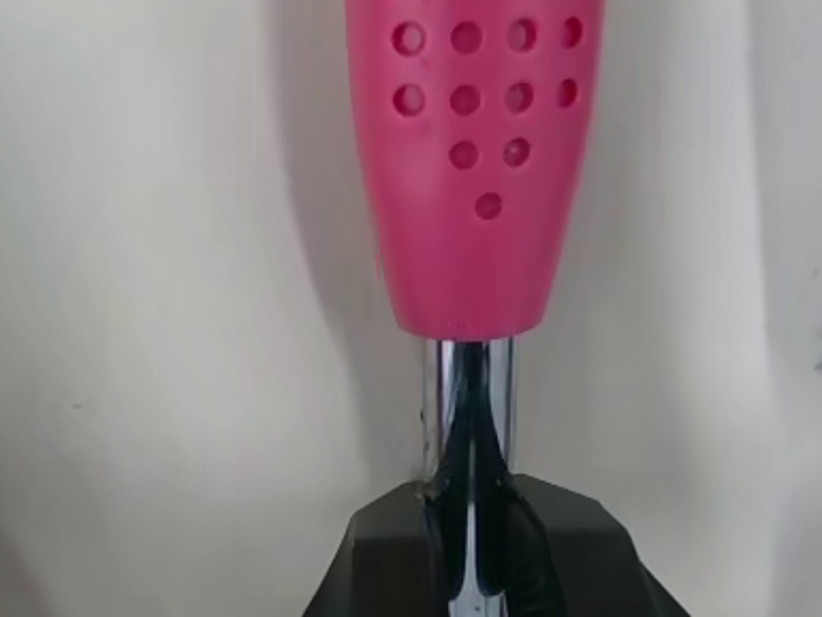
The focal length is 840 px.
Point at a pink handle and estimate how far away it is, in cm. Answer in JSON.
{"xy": [472, 7], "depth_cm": 6.6}
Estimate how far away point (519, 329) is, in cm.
8.1
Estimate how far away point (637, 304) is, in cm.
9.1
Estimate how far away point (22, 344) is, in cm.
8.5
